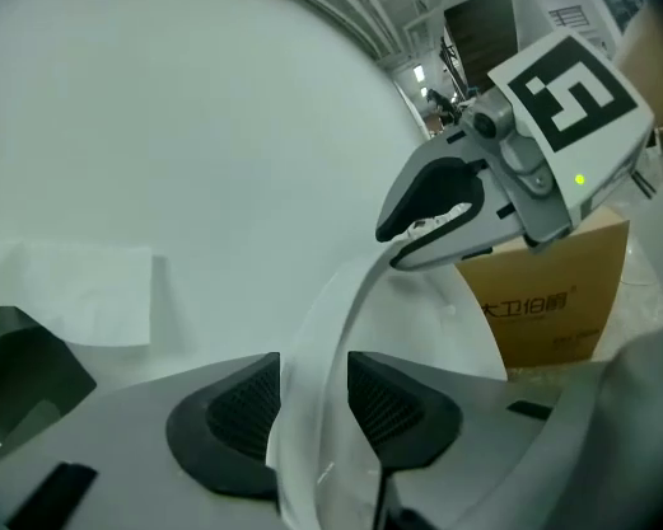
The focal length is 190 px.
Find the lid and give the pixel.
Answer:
[433, 221]

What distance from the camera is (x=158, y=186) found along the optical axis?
0.541 feet

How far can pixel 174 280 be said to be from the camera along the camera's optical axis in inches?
6.79

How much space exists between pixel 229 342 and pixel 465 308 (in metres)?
0.342

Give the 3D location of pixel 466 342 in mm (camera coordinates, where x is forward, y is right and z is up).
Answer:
(279, 226, -129)

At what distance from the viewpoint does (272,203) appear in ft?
0.957

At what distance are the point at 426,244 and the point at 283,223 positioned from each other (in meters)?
0.230

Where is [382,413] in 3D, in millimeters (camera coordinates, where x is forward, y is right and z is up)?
(67, 22, -60)

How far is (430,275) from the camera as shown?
24.4 cm

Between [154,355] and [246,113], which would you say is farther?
[246,113]

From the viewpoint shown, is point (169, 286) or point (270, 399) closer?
point (270, 399)

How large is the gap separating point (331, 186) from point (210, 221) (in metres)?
0.276

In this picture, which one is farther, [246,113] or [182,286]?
[246,113]

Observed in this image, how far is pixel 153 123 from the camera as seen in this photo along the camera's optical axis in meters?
0.155

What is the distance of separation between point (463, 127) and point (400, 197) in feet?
0.241

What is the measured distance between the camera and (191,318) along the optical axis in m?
0.179

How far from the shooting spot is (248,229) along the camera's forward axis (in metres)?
0.253

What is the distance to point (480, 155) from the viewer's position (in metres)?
0.103
